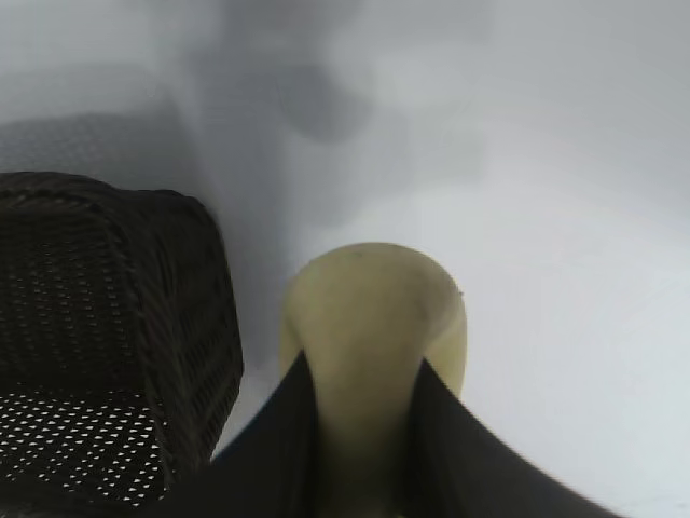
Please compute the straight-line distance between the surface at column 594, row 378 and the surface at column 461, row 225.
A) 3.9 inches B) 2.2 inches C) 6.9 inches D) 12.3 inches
A
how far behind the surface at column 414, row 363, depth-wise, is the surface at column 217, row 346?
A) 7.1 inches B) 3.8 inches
A
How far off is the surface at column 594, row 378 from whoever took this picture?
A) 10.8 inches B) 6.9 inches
A
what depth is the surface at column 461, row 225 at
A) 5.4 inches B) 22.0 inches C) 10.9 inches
C
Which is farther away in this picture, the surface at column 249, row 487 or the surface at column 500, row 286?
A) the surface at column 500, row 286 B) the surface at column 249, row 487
A
